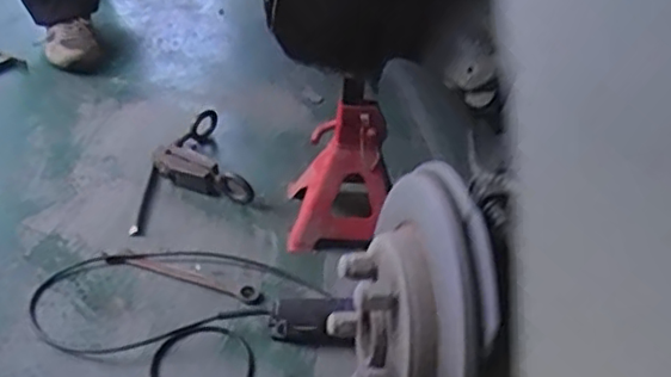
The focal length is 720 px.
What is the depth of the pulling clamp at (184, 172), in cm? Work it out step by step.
Endpoints: (129, 229), (254, 192)
Physical span ≈ 23.8 cm
Span in pixels = √((254 - 129)² + (229 - 192)²) = 130 px
Depth = focal length × physical span / span in pixels = 720 × 23.8 / 130 = 131.8 cm
